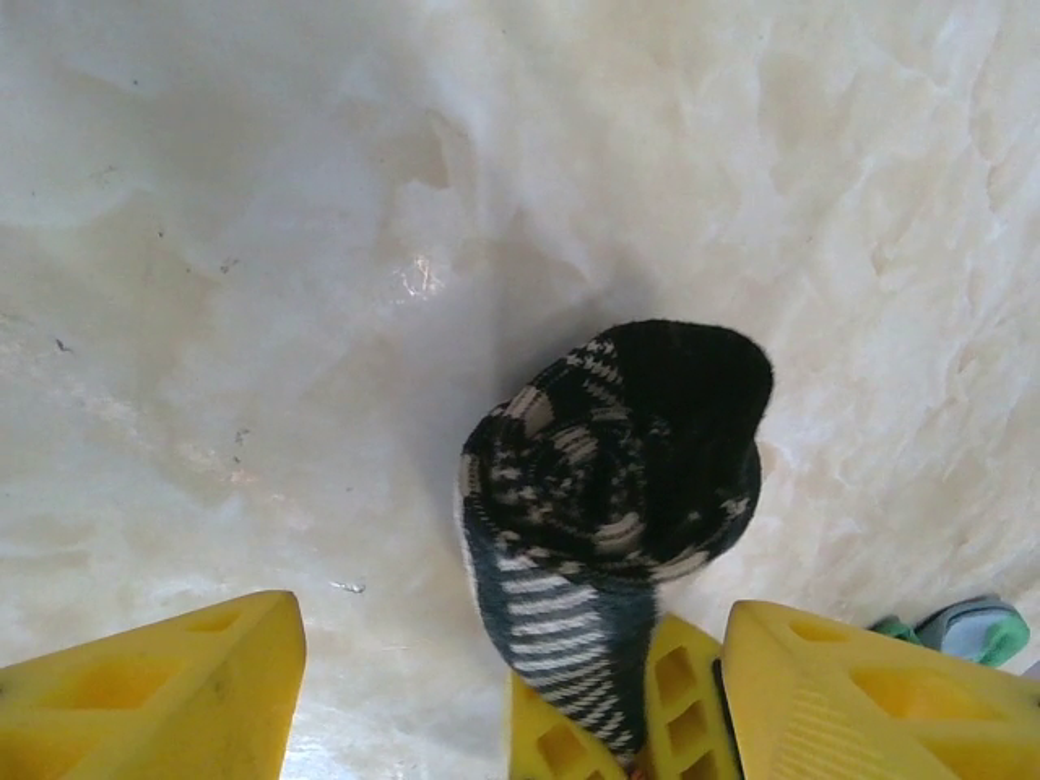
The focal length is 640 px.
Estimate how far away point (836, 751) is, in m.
0.063
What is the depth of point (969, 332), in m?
0.233
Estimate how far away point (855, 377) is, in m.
0.217
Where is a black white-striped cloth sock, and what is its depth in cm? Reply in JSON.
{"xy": [634, 462], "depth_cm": 13.0}
